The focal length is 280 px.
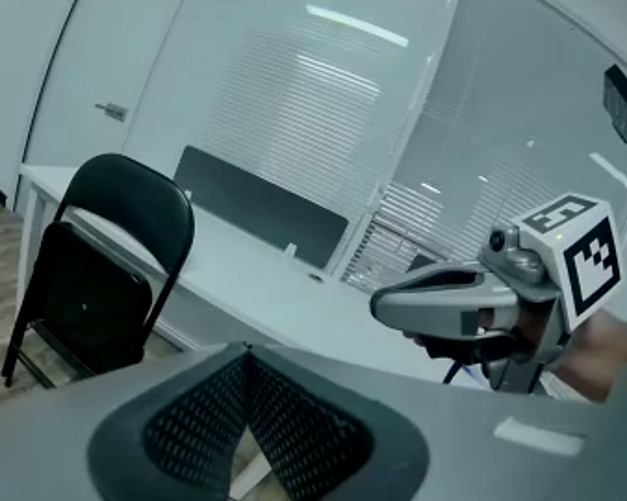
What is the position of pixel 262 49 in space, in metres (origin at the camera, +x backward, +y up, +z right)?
(-1.046, 0.897, -0.188)

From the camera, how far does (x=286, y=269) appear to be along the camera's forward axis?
3.421 ft

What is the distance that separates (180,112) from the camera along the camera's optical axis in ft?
3.669

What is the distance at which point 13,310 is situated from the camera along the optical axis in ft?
2.773

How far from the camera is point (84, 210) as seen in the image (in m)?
0.619

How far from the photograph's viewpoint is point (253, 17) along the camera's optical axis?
1.012 m

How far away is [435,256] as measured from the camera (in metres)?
1.206

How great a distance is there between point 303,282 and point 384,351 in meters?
0.352

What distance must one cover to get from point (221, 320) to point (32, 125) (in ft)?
6.586

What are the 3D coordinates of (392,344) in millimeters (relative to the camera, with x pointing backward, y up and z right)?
(-917, -301, 258)

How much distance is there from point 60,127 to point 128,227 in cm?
139.1

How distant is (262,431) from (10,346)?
44.18 inches

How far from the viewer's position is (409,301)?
0.690 ft

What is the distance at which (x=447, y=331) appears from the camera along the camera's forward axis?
206 mm

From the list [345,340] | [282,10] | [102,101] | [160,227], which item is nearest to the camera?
[160,227]

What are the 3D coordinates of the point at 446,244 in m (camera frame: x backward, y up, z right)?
(-1.197, 0.018, 0.564)

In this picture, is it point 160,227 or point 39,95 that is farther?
point 39,95

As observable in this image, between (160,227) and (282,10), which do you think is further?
(282,10)

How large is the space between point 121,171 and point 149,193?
0.370ft

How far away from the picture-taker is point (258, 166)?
116.3cm

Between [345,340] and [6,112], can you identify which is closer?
[345,340]

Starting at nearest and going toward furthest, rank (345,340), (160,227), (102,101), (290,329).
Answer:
(160,227) → (290,329) → (345,340) → (102,101)

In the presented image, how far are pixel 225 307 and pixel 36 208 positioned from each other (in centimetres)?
78.6
